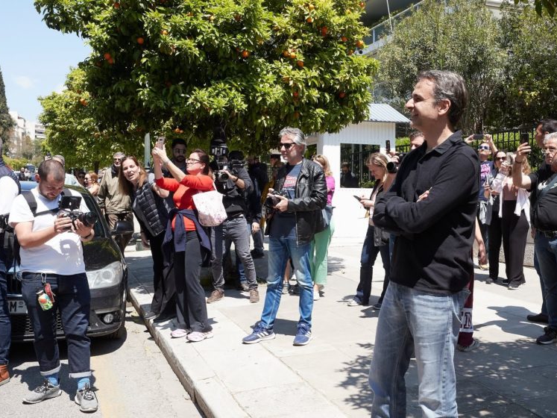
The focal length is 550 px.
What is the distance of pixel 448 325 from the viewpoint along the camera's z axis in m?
2.56

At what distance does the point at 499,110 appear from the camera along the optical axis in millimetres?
24953

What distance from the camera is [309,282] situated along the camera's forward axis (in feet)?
17.3

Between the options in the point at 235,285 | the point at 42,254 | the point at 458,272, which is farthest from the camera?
the point at 235,285

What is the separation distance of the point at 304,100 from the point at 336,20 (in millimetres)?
1301

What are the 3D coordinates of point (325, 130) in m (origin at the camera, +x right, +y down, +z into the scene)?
(0.72, -1.19, 8.43)

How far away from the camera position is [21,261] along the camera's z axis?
4.19m

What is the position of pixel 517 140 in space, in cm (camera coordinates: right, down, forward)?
(480, -137, 1103)

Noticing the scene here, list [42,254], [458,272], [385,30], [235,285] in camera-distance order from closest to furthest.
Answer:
1. [458,272]
2. [42,254]
3. [235,285]
4. [385,30]

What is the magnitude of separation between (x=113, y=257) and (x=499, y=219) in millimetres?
5858

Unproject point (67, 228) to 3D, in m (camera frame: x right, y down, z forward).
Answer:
(-1.51, 0.14, 3.97)

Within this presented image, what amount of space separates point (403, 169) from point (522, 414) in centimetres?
197

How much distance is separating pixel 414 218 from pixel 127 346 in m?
4.34

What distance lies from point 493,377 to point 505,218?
4.56 m

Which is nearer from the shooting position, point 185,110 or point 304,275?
point 304,275

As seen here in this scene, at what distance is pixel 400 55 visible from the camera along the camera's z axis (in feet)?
78.9

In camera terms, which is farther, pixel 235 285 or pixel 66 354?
pixel 235 285

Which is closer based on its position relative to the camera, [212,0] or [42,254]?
[42,254]

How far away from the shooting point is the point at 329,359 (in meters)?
4.78

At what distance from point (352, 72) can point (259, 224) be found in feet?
8.98

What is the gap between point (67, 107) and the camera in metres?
26.1

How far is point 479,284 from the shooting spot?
8223mm

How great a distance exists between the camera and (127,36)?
280 inches
